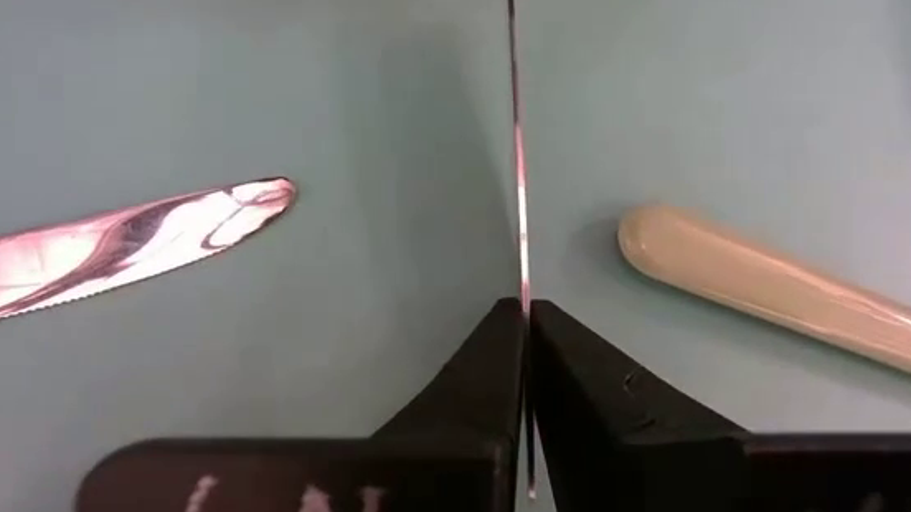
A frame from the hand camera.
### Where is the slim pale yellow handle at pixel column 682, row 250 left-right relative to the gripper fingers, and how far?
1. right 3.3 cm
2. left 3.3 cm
1. right 3.3 cm

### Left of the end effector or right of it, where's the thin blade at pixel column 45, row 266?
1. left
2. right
1. left

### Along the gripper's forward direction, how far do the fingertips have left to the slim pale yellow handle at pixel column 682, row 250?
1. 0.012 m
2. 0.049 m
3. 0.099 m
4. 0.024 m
1. 0.012 m

